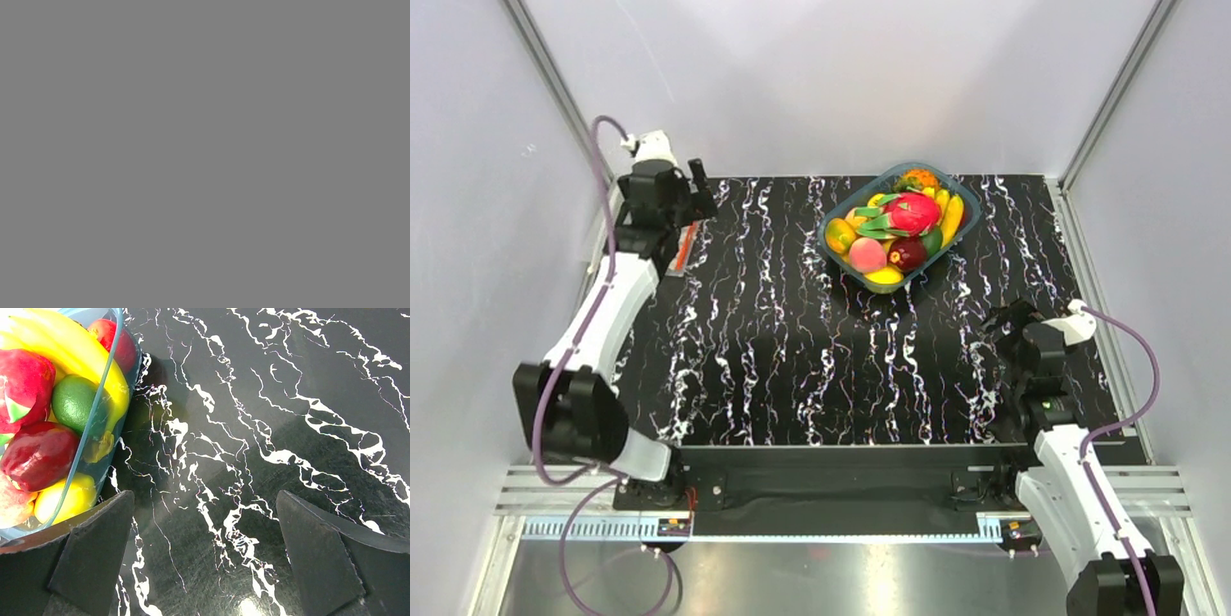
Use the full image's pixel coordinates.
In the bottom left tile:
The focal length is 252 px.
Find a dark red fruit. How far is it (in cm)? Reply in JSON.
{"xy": [38, 452], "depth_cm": 27.6}
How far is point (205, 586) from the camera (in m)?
0.259
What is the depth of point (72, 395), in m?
0.311
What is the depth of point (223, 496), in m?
0.274
